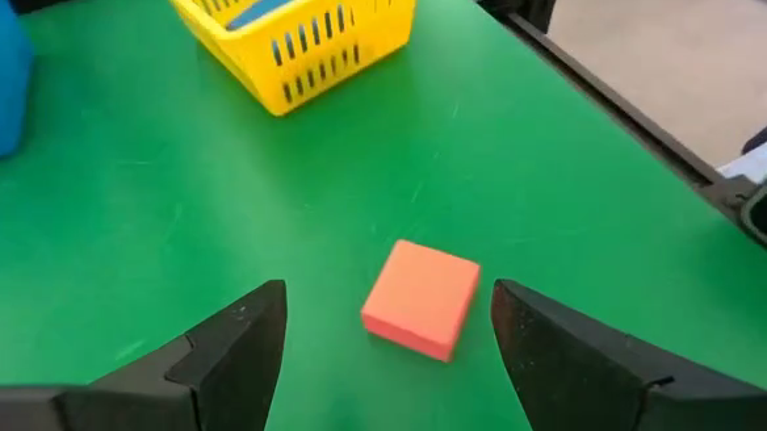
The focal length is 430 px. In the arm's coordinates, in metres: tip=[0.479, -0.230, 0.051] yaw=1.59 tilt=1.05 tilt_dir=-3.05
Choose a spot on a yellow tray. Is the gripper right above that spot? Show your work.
Yellow tray: at (294, 30)
Going straight down, the gripper lands at: (398, 375)
Gap right in the image ≈ -0.034 m
Gap up in the image ≈ 0.141 m
Image right, in the arm's axes = (cos(yaw), sin(yaw)) = (cos(1.59), sin(1.59)) = (-0.019, 1.000)
Image up, in the arm's axes = (-sin(yaw), cos(yaw)) = (-1.000, -0.019)
Move = gap right × image right + gap up × image up = -0.034 × (-0.019, 1.000) + 0.141 × (-1.000, -0.019) = (-0.140, -0.037) m
New position = tip + move = (0.479, -0.230) + (-0.140, -0.037) = (0.339, -0.267) m
Distance to move = √((-0.140)² + (-0.037)²) = 0.145 m
Lined up (within 0.02 m)? 0.145 ≥ 0.02, so no
